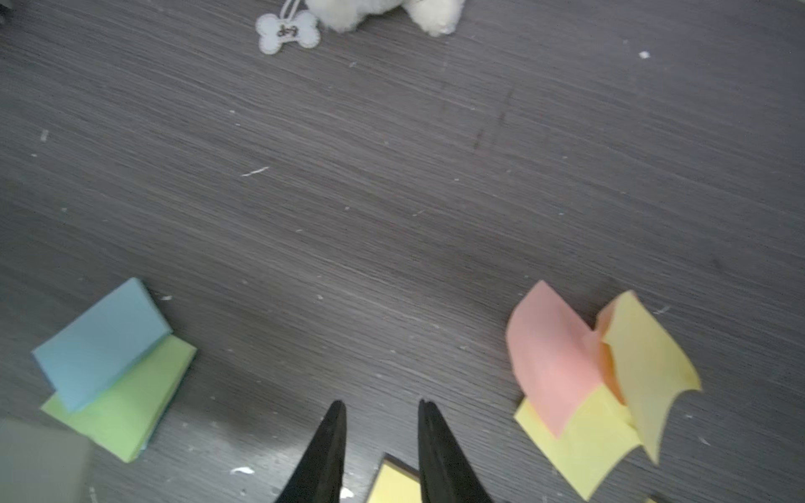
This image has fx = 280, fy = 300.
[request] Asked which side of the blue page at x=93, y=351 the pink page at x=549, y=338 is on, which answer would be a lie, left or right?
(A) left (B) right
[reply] A
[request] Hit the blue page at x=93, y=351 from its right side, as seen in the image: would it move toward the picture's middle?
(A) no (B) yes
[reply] A
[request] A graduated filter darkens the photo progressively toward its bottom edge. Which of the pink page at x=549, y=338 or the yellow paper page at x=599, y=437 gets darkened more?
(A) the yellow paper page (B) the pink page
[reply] A
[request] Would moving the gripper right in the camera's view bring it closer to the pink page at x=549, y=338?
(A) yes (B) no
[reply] A
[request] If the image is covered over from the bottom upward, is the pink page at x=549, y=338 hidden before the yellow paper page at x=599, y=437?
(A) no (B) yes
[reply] A
